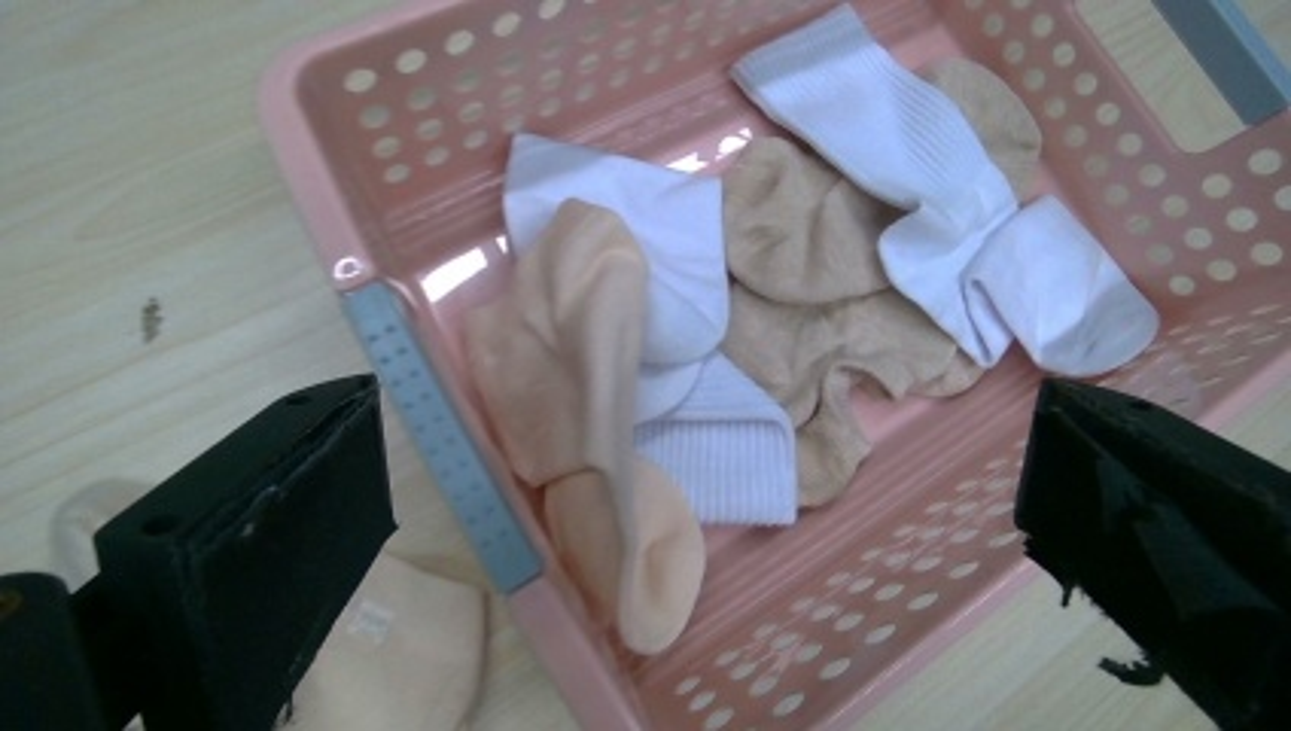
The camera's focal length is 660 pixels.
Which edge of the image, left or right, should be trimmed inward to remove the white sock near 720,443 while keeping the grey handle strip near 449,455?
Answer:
Right
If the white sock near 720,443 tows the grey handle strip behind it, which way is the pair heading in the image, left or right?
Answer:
Right
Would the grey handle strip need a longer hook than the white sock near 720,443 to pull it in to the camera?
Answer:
No
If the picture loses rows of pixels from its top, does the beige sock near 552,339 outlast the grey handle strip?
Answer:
No
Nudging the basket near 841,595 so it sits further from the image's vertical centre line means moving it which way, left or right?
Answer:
Right
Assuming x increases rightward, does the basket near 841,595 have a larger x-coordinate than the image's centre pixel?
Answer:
Yes
